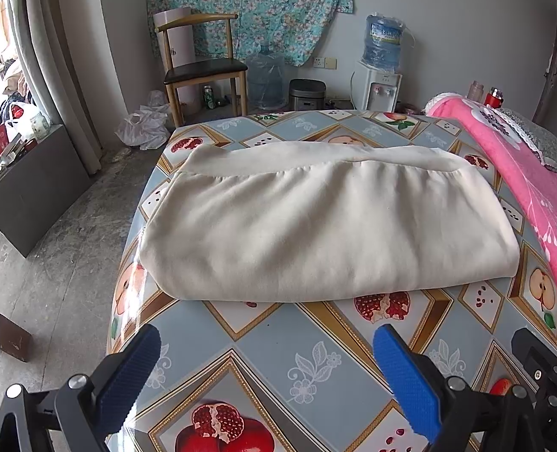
The point at (368, 61) vs the point at (58, 239), which is nearer the lens?
1. the point at (58, 239)
2. the point at (368, 61)
1
What's the depth to the point at (122, 172)?
1. 1.196 meters
2. 2.140 meters
3. 3.826 meters
1
The point at (420, 268) is less than 0.1 meters from camera, true?
1. Yes
2. No
2
Relative to the point at (170, 400), how far back does the point at (170, 288) sit?
1. 0.052 meters
2. 0.026 meters
1
